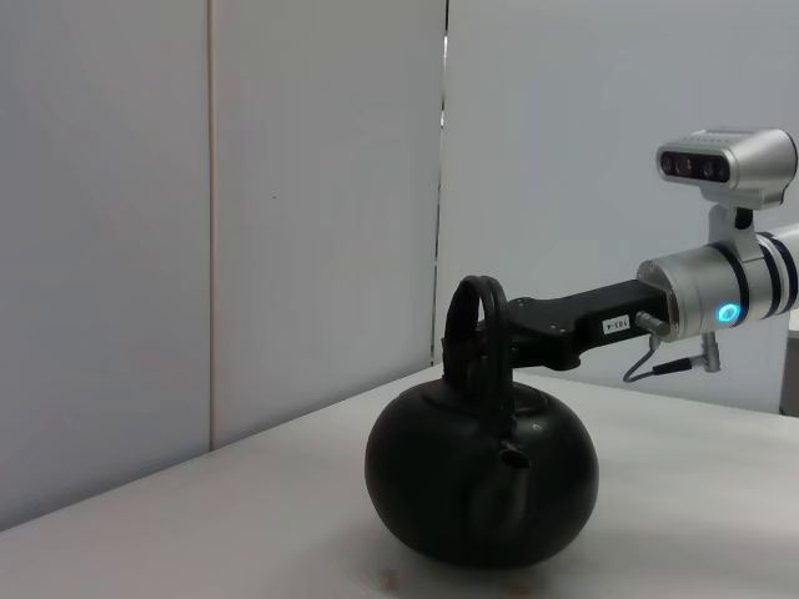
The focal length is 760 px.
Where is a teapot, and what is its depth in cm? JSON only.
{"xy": [483, 471], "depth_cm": 38.9}
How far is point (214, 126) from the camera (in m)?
0.591
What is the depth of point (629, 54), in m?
0.813
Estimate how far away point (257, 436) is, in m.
0.675
